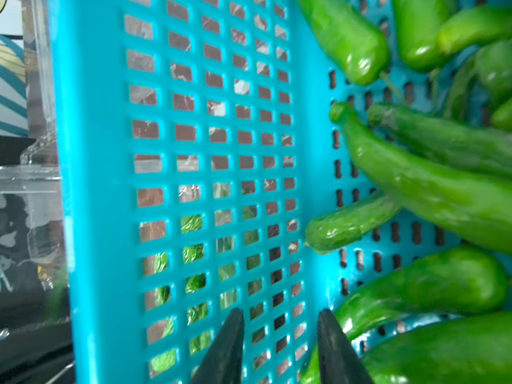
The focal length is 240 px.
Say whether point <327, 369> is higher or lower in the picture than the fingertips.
lower
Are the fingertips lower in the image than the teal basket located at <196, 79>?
yes
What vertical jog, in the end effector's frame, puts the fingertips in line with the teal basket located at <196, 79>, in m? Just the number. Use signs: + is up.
0.079
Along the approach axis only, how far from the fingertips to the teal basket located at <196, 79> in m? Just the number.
0.046
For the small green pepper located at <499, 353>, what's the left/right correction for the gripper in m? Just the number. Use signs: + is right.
0.069
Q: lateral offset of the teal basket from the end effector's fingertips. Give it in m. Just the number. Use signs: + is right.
-0.035
